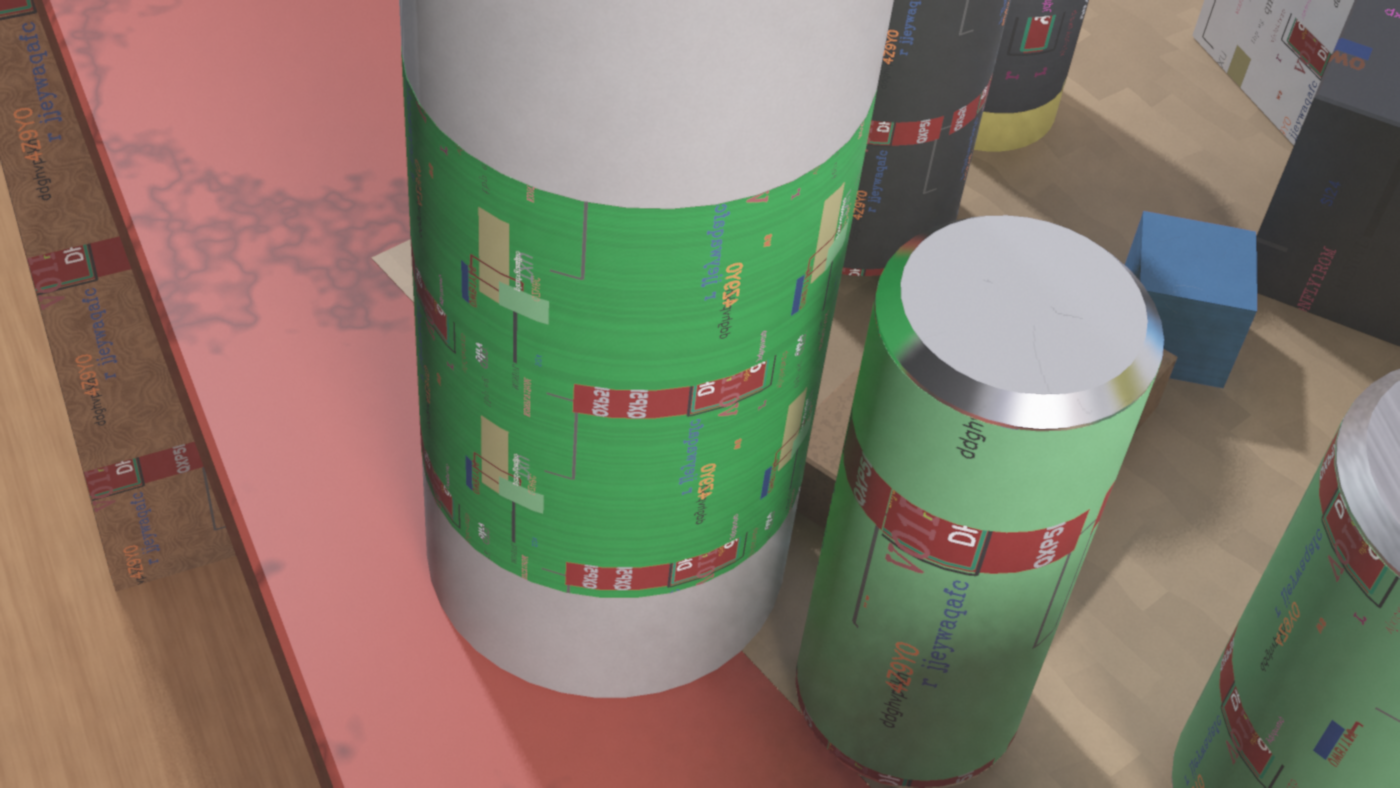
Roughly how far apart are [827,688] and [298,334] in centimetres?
18.1

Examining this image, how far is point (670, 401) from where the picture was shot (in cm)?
36.1

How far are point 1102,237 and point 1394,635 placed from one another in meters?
0.233

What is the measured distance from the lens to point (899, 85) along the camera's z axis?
0.476 meters

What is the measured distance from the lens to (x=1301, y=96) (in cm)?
57.8

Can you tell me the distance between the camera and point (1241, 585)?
474mm

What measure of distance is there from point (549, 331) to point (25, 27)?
2.705ft

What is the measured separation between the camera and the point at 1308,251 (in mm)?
525

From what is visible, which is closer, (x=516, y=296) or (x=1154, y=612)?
(x=516, y=296)

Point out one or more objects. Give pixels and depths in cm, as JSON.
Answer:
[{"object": "can", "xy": [969, 491], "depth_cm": 34.5}]

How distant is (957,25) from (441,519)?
0.174 metres

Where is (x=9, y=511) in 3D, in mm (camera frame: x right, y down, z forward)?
(-545, 93, 1501)

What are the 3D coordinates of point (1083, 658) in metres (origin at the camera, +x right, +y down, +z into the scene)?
(0.092, 0.064, 0.456)

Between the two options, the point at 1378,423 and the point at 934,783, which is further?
the point at 934,783

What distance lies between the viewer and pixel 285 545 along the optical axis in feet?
1.509

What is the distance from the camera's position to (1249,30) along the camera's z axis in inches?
23.31

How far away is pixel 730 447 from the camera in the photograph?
380 millimetres
